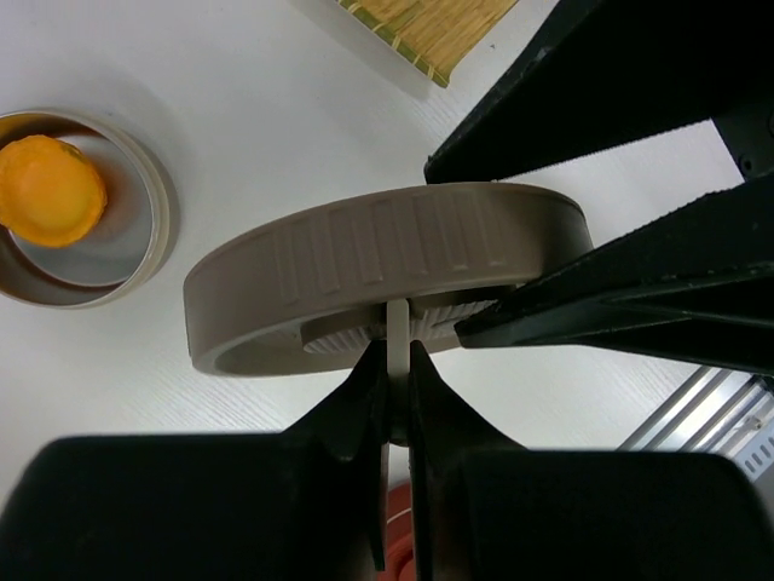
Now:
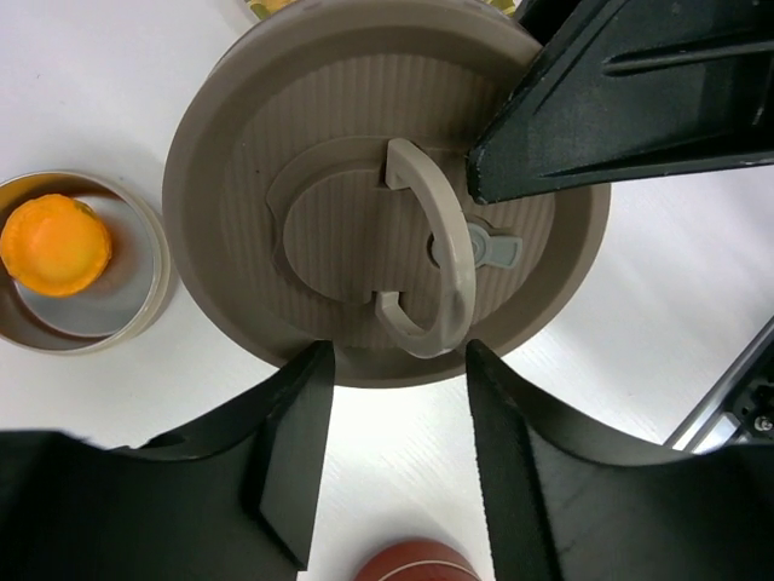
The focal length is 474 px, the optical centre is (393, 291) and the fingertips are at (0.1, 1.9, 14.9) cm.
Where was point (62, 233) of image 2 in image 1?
[51, 177]
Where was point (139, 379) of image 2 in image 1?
[151, 328]
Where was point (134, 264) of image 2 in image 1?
[132, 209]
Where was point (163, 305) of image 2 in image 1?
[167, 252]
